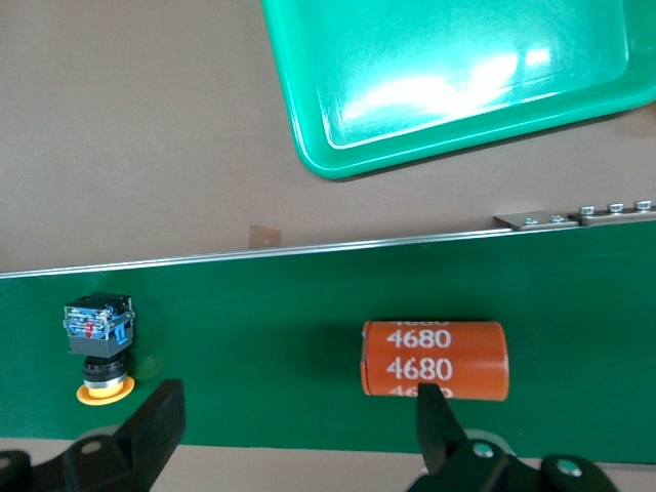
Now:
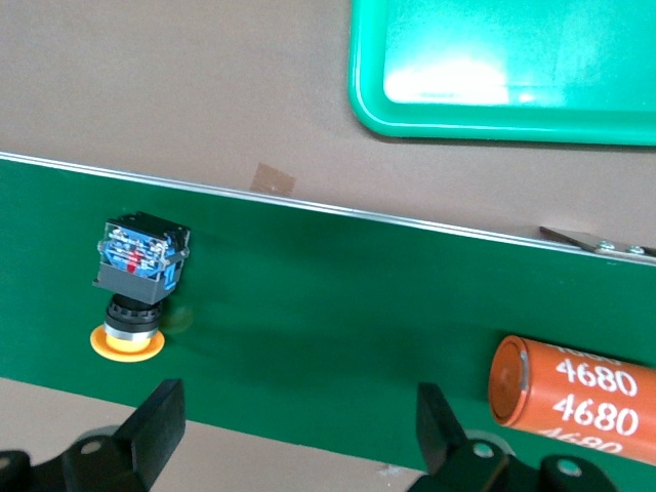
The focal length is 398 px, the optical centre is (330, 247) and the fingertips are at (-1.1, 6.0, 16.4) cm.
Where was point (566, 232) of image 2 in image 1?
[514, 216]
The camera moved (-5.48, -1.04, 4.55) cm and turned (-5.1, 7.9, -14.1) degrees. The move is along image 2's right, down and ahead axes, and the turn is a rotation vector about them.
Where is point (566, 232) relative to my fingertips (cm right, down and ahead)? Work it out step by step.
Match in image 1: (514, 216)
Lens distortion: small
Corrected for the turn = (514, 216) rotated by (5.1, -7.9, 14.1) degrees = (458, 220)
Shift in x = 458 - 566 = -108 px
Pixels from centre = 458 - 330 = 128 px
Depth = (focal length * move right - pixels from centre * move ahead) / shift = (398 * (-5.48) - 128 * 4.55) / (-108) = (-2181.04 - 582.4) / (-108) = -2763.44 / (-108) = 25.6 cm
Right of the camera = (x - centre x) * depth / focal length = (566 - 330) * 25.6 / 398 = 15.2 cm
Down from the camera = (y - centre y) * depth / focal length = (232 - 247) * 25.6 / 398 = -1.0 cm
From the fingertips = (right, down, depth) - fingertips = (15.2, -1.0, 25.6) - (-1.1, 6.0, 16.4) = (16.3, -7.0, 9.2) cm
Would closing now pinch that exact spot? no
